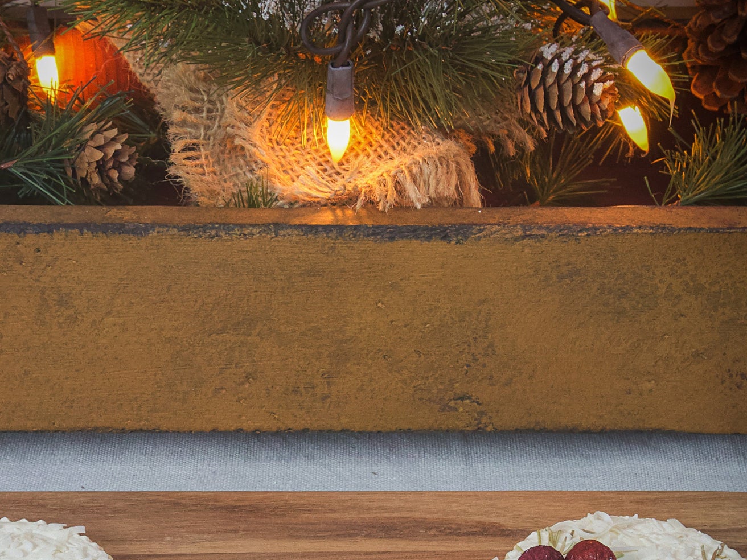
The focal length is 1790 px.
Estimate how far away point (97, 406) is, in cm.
67.0
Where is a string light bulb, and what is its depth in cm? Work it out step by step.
Pixel: (339, 108)
Opposite edges: (334, 164), (344, 64)
Span in pixels = sqrt((344 - 334)**2 + (164 - 64)**2) = 100 px
Actual span ~ 3.4 cm
Depth = focal length * actual span / span in pixels = 1790 * 3.4 / 100 = 60.9 cm
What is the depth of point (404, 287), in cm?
64.4
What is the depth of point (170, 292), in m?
0.65
